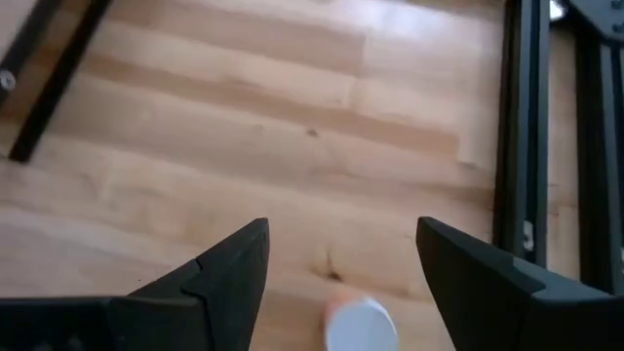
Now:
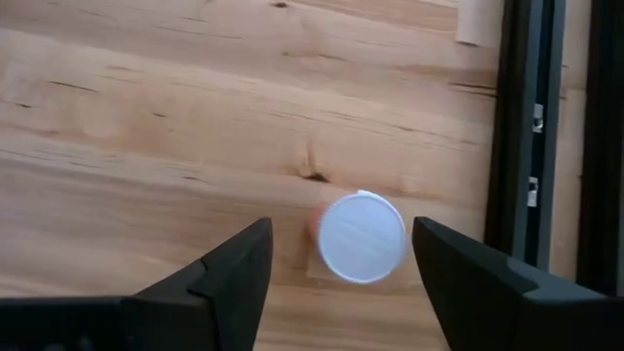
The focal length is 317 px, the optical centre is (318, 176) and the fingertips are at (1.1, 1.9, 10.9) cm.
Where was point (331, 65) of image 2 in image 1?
[350, 182]
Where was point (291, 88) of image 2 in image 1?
[316, 199]
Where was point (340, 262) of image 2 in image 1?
out of view
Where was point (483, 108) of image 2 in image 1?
[482, 220]
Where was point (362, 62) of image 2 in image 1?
[376, 179]
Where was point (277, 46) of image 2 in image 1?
[308, 165]
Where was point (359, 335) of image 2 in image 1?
out of view
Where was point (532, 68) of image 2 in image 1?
[522, 188]
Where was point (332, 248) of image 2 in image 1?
[340, 336]
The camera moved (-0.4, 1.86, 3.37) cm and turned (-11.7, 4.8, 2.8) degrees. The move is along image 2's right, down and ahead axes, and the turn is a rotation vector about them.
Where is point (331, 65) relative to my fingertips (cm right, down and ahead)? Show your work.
Match in image 1: (350, 182)
Lens distortion: small
With the camera's turn undone = (350, 182) rotated by (11.7, -4.8, -2.8) degrees = (322, 116)
Parallax in y = 116 - 65 = 51 px
Pixels from centre = 116 - 176 = -60 px
Depth = (focal length × move down - pixels from centre × move ahead) / parallax = (317 × 1.86 - (-60) × 3.37) / 51 = (589.62 - (-202.2)) / 51 = 791.82 / 51 = 15.5 cm
Right of the camera = (x - centre x) × depth / focal length = (331 - 318) × 15.5 / 317 = 0.6 cm
Down from the camera = (y - centre y) × depth / focal length = (65 - 176) × 15.5 / 317 = -5.4 cm
From the fingertips = (right, down, depth) - fingertips = (0.6, -5.4, 15.5) - (1.1, 1.9, 10.9) = (-0.5, -7.3, 4.6) cm
Between the fingers? no
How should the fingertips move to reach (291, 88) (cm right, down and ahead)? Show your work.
Match in image 1: (316, 199)
Lens distortion: small
With the camera's turn undone = (316, 199) rotated by (11.7, -4.8, -2.8) degrees = (289, 135)
Parallax in y = 135 - 88 = 47 px
Pixels from centre = 135 - 176 = -41 px
Depth = (focal length × move down - pixels from centre × move ahead) / parallax = (317 × 1.86 - (-41) × 3.37) / 47 = (589.62 - (-138.17)) / 47 = 727.79 / 47 = 15.5 cm
Right of the camera = (x - centre x) × depth / focal length = (291 - 318) × 15.5 / 317 = -1.3 cm
Down from the camera = (y - centre y) × depth / focal length = (88 - 176) × 15.5 / 317 = -4.3 cm
From the fingertips = (right, down, depth) - fingertips = (-1.3, -4.3, 15.5) - (1.1, 1.9, 10.9) = (-2.4, -6.2, 4.6) cm
Between the fingers? no
